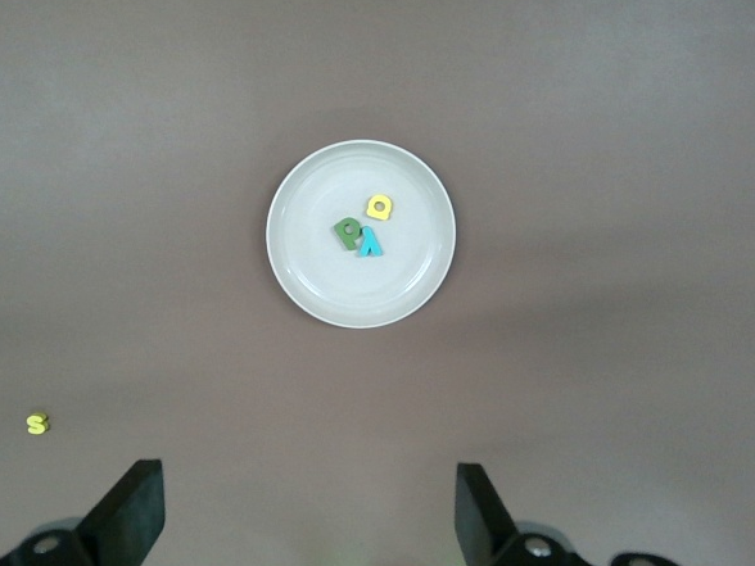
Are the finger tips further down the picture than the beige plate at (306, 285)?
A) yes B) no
A) yes
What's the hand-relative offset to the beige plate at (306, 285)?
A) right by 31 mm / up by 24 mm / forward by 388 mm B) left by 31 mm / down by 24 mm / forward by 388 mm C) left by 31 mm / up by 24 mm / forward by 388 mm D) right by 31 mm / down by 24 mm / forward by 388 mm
C) left by 31 mm / up by 24 mm / forward by 388 mm
